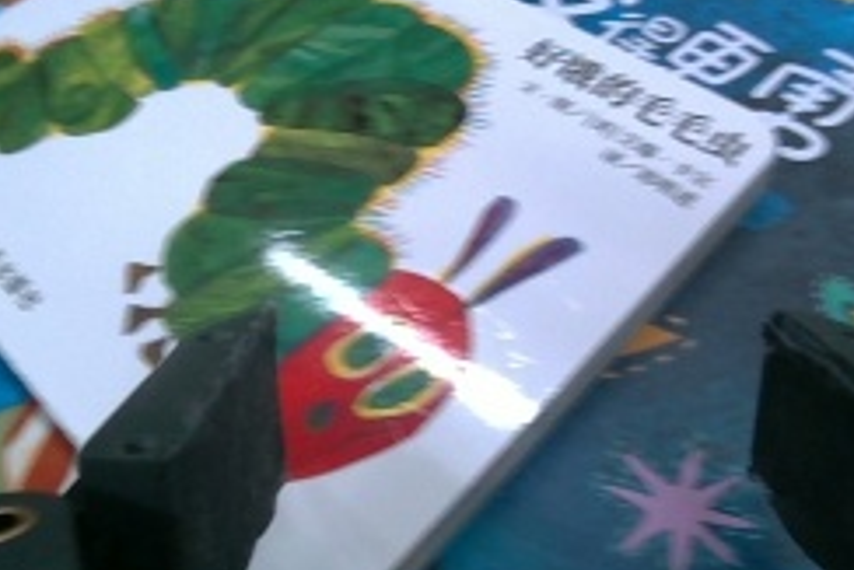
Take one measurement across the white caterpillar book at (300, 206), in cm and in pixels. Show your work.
Physical size ≈ 12.7 cm
Edges: (54, 412), (535, 11)
Apparent size = √((535 - 54)² + (412 - 11)²) = 626 px
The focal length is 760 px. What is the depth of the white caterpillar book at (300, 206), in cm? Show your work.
Distance from the camera = focal length × physical size / apparent size = 760 × 12.7 / 626 = 15.4 cm
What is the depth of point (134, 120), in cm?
16.7
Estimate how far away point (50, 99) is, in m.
0.18
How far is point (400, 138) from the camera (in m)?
0.15
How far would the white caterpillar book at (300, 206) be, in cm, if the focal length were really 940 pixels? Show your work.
Distance from the camera = focal length × physical size / apparent size = 940 × 12.7 / 626 = 19.1 cm
